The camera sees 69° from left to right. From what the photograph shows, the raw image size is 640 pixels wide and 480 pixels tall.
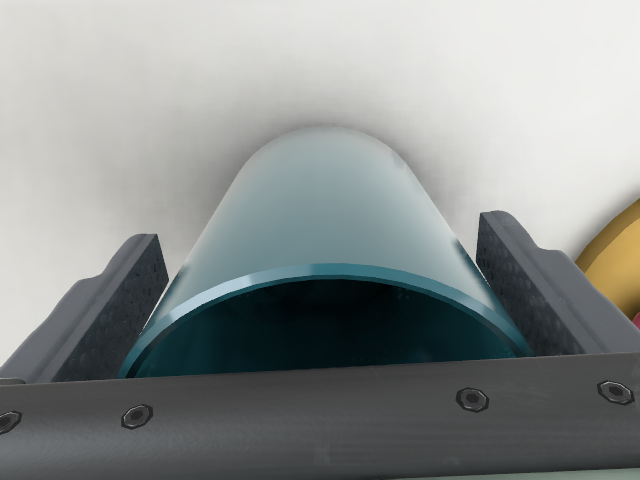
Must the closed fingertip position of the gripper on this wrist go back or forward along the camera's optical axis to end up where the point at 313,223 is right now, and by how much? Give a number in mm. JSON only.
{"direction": "back", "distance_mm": 74}

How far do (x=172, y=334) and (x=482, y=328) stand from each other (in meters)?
0.081

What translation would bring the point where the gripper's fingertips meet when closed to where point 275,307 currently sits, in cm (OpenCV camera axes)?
(-1.8, 2.6, 3.0)

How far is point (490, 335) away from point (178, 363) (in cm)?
8.2

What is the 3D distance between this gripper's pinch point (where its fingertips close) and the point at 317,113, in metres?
0.050

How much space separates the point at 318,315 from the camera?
199mm

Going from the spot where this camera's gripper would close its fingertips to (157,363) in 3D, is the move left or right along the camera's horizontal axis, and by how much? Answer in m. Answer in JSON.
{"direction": "left", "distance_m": 0.038}

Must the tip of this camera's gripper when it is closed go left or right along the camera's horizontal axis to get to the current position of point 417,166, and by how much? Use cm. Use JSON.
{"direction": "right", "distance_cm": 3.9}

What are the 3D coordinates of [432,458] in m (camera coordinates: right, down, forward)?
(0.015, 0.028, 0.060)

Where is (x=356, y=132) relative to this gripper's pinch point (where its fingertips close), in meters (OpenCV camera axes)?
(0.014, -0.042, 0.006)

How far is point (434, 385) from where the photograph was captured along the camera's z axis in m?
0.071

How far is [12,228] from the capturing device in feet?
0.637

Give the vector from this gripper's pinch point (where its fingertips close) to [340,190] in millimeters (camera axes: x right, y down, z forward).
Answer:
(5, -14, -57)

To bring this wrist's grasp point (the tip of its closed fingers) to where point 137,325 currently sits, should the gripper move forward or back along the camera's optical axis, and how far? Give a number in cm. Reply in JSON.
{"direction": "back", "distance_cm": 2.3}

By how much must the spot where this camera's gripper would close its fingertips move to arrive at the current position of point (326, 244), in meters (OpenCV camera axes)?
(0.002, -0.002, -0.083)

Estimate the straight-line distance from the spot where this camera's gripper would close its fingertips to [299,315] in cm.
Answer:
4.5

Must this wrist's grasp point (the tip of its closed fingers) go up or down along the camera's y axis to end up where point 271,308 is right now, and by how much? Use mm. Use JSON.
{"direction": "down", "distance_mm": 26}

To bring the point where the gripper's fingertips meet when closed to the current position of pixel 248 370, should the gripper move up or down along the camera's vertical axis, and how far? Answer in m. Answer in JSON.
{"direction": "down", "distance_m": 0.042}

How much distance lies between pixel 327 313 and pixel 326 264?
0.129 meters

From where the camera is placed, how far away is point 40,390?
0.077m
